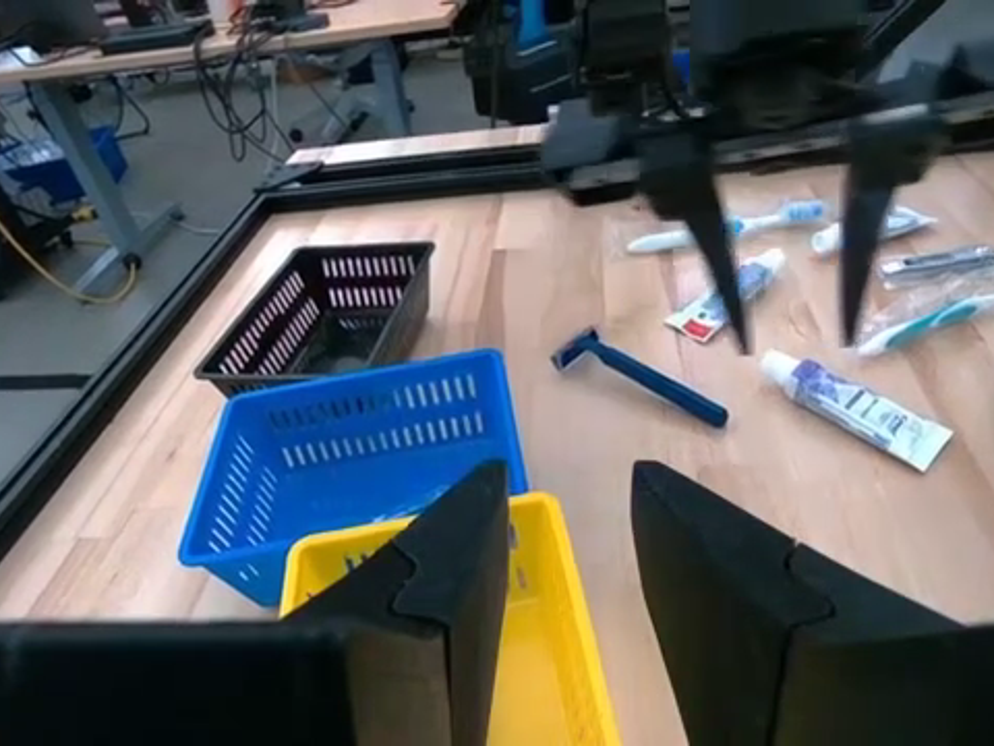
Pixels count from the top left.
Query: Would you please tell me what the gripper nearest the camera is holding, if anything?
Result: Nothing, its jaws are open.
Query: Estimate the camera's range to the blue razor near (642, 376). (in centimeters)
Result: 40.3 cm
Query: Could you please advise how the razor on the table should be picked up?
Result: Please grip it by the handle and keep clear of the blade.
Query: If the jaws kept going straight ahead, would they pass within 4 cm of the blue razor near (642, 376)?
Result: nope
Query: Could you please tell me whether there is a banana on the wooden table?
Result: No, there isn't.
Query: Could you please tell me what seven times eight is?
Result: Seven times eight is fifty-six.
